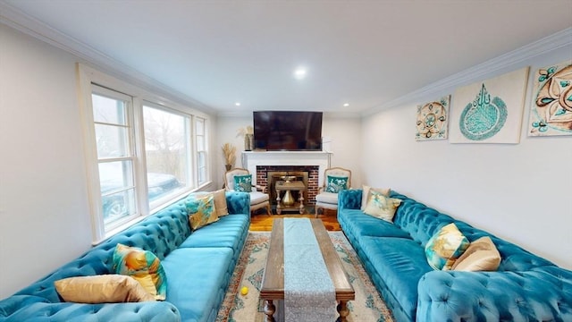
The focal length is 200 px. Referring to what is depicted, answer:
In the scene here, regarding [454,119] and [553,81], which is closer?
[553,81]

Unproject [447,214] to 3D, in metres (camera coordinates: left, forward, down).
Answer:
(-1.96, 2.38, 0.64)

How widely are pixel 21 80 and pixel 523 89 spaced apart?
11.8 feet

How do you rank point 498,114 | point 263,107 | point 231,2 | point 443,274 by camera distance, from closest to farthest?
point 231,2, point 443,274, point 498,114, point 263,107

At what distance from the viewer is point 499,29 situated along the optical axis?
1301 millimetres

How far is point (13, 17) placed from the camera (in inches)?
43.6

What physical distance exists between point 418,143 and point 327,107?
5.95 feet

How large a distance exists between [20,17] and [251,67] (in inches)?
57.0

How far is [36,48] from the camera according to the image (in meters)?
1.27

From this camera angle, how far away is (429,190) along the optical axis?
2.69 m

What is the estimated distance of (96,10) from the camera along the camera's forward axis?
111 centimetres

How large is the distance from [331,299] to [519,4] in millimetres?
2162

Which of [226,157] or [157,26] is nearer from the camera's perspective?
[157,26]

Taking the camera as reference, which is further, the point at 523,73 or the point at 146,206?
the point at 146,206

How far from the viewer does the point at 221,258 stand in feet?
6.10

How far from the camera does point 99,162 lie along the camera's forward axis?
1.81 metres

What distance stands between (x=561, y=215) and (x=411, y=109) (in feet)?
6.81

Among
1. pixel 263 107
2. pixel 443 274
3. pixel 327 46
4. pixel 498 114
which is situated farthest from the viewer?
pixel 263 107

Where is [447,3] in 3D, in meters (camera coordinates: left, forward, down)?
(-0.87, 1.06, -0.85)

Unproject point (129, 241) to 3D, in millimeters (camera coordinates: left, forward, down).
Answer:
(1299, 1624, 670)

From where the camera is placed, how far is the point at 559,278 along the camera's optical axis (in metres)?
1.20

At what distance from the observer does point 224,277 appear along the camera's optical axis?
5.81ft

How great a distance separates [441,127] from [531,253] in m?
1.50
